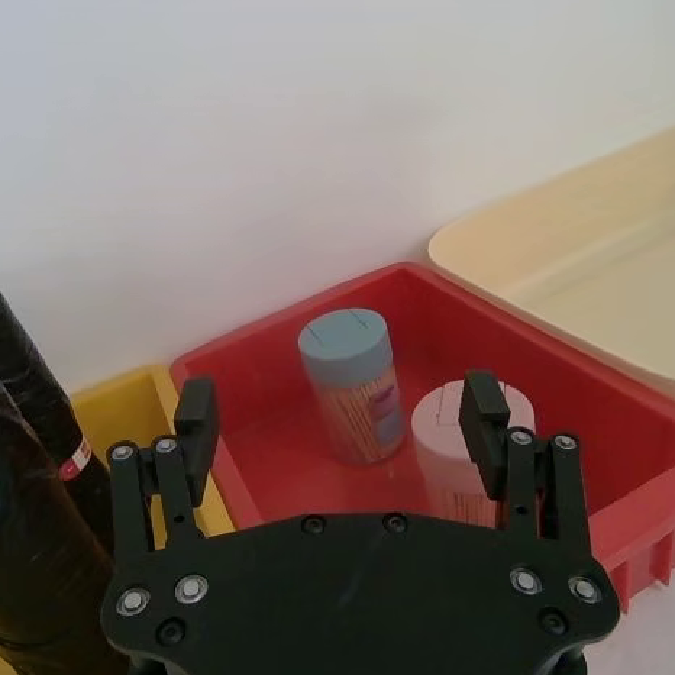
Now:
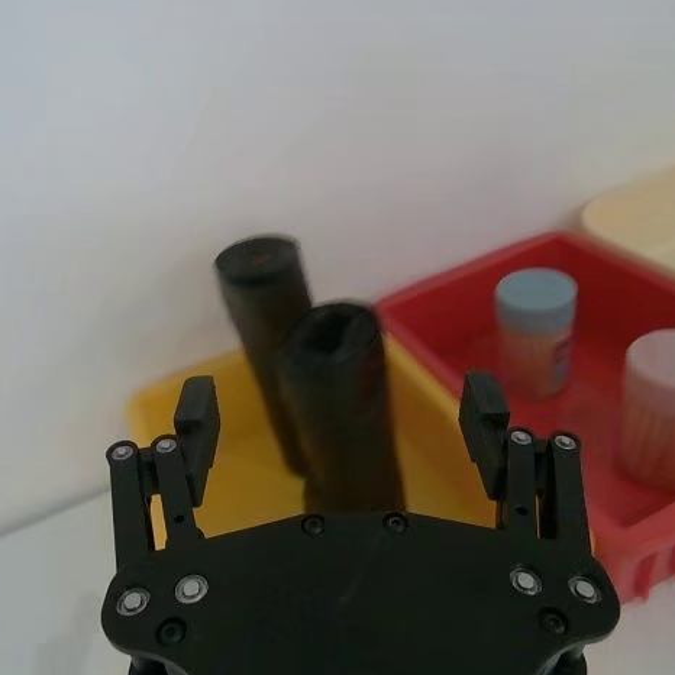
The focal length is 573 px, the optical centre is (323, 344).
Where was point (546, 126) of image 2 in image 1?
[369, 147]
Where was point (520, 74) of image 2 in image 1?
[321, 89]
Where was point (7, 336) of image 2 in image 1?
out of view
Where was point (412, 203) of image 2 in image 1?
[204, 241]
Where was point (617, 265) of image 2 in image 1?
[455, 299]
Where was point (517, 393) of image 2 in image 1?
[346, 457]
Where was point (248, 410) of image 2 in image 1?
hidden
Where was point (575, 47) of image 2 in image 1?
[388, 57]
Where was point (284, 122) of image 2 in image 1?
[2, 154]
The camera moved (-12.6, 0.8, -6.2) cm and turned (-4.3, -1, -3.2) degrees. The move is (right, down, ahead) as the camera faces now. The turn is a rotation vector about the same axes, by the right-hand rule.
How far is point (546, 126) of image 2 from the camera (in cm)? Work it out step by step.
Same point in image 1: (369, 147)
Lens distortion: small
Without the rotation = (369, 147) rotated by (4.3, 1, 3.2) degrees = (393, 100)
Disparity in x = 393 - 546 = -153 px
Pixels from centre = 393 - 323 = 70 px
Depth = (focal length × move right - pixels from centre × move ahead) / disparity = (573 × (-12.6) - 70 × (-6.2)) / (-153) = (-7219.8 - (-434)) / (-153) = -6785.8 / (-153) = 44.4 cm
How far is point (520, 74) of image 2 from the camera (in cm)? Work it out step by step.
Same point in image 1: (321, 89)
Lens distortion: small
Without the rotation = (321, 89) rotated by (4.3, 1, 3.2) degrees = (347, 36)
Disparity in x = 347 - 520 = -173 px
Pixels from centre = 347 - 323 = 24 px
Depth = (focal length × move right - pixels from centre × move ahead) / disparity = (573 × (-12.6) - 24 × (-6.2)) / (-173) = (-7219.8 - (-148.8)) / (-173) = -7071 / (-173) = 40.9 cm
